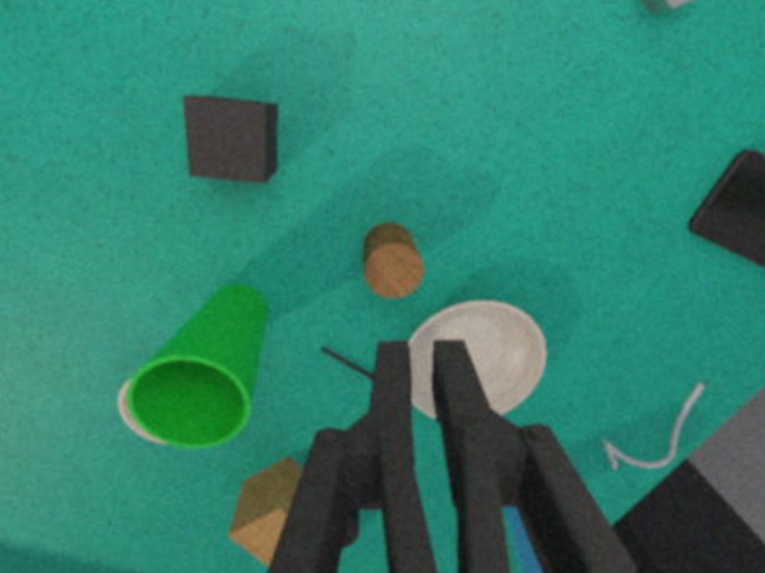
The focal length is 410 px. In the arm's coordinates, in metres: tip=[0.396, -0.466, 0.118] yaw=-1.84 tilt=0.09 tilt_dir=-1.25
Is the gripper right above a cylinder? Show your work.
Cylinder: pixel (391, 261)
Where the gripper would land: (382, 213)
Error right in the picture ≈ 0.002 m
Error up in the picture ≈ -0.020 m
Picture right, in the arm's axes = (cos(yaw), sin(yaw)) = (cos(-1.84), sin(-1.84)) = (-0.266, -0.964)
Picture up, in the arm's axes = (-sin(yaw), cos(yaw)) = (0.964, -0.266)
Move = error right × picture right + error up × picture up = 0.002 × (-0.266, -0.964) + (-0.020) × (0.964, -0.266) = (-0.020, 0.003) m
New position = tip + move = (0.396, -0.466) + (-0.020, 0.003) = (0.376, -0.463) m
Distance to move = √((-0.020)² + 0.003²) = 0.02022 m
Lined up (within 0.02 m)? 0.02022 ≥ 0.02, so no
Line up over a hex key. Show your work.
Hex key: pixel (347, 363)
Where the gripper would land: (382, 213)
Error right in the picture ≈ -0.034 m
Error up in the picture ≈ -0.135 m
Picture right, in the arm's axes = (cos(yaw), sin(yaw)) = (cos(-1.84), sin(-1.84)) = (-0.266, -0.964)
Picture up, in the arm's axes = (-sin(yaw), cos(yaw)) = (0.964, -0.266)
Move = error right × picture right + error up × picture up = -0.034 × (-0.266, -0.964) + (-0.135) × (0.964, -0.266) = (-0.121, 0.069) m
New position = tip + move = (0.396, -0.466) + (-0.121, 0.069) = (0.275, -0.397) m
Distance to move = √((-0.121)² + 0.069²) = 0.139 m
Lined up already (within 0.02 m)? 0.139 ≥ 0.02, so no
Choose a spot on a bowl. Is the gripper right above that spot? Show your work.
Bowl: pixel (492, 349)
Where the gripper would land: (382, 213)
Error right in the picture ≈ 0.097 m
Error up in the picture ≈ -0.130 m
Picture right, in the arm's axes = (cos(yaw), sin(yaw)) = (cos(-1.84), sin(-1.84)) = (-0.266, -0.964)
Picture up, in the arm's axes = (-sin(yaw), cos(yaw)) = (0.964, -0.266)
Move = error right × picture right + error up × picture up = 0.097 × (-0.266, -0.964) + (-0.130) × (0.964, -0.266) = (-0.151, -0.059) m
New position = tip + move = (0.396, -0.466) + (-0.151, -0.059) = (0.245, -0.525) m
Distance to move = √((-0.151)² + (-0.059)²) = 0.162 m
Lined up (within 0.02 m)? 0.162 ≥ 0.02, so no
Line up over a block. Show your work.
Block: pixel (264, 508)
Where the gripper would land: (382, 213)
Error right in the picture ≈ -0.115 m
Error up in the picture ≈ -0.254 m
Picture right, in the arm's axes = (cos(yaw), sin(yaw)) = (cos(-1.84), sin(-1.84)) = (-0.266, -0.964)
Picture up, in the arm's axes = (-sin(yaw), cos(yaw)) = (0.964, -0.266)
Move = error right × picture right + error up × picture up = -0.115 × (-0.266, -0.964) + (-0.254) × (0.964, -0.266) = (-0.214, 0.178) m
New position = tip + move = (0.396, -0.466) + (-0.214, 0.178) = (0.182, -0.288) m
Distance to move = √((-0.214)² + 0.178²) = 0.278 m
Lined up already (within 0.02 m)? 0.278 ≥ 0.02, so no
